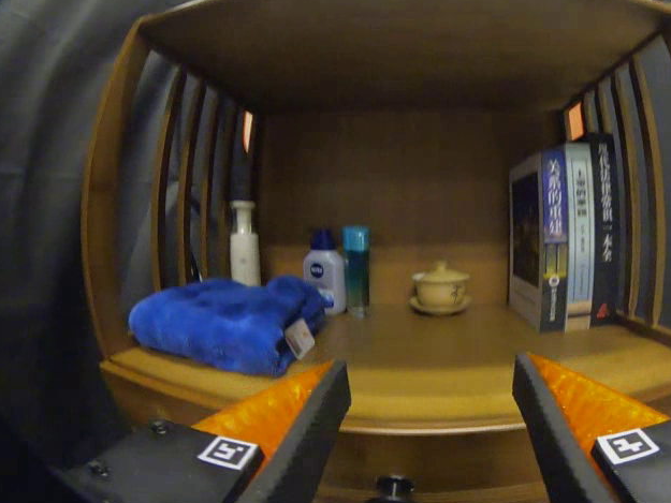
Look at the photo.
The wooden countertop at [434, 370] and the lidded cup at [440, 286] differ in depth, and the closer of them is the wooden countertop.
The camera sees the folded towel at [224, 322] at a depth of 30.2 centimeters.
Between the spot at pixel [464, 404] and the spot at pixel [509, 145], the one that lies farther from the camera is the spot at pixel [509, 145].
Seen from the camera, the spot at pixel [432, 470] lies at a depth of 20.6 centimeters.
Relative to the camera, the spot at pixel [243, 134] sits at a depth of 56.2 centimeters.
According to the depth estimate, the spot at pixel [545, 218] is 34.1 centimeters from the camera.
